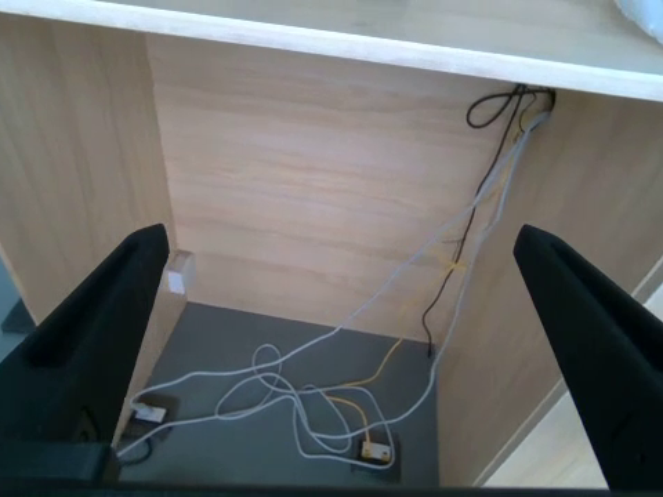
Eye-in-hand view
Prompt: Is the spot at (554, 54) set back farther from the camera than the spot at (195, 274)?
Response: Nope.

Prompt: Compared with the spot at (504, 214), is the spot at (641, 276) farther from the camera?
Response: Nope.

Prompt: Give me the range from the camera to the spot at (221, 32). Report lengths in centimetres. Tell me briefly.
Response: Somewhere near 37.2 centimeters.

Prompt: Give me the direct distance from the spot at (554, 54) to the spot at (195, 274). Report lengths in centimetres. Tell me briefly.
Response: Roughly 111.6 centimeters.

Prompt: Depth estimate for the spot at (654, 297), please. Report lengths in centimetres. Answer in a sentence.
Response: The depth is 50.6 centimeters.

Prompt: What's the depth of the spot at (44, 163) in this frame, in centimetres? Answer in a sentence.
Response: The camera is 68.0 centimeters from the spot at (44, 163).

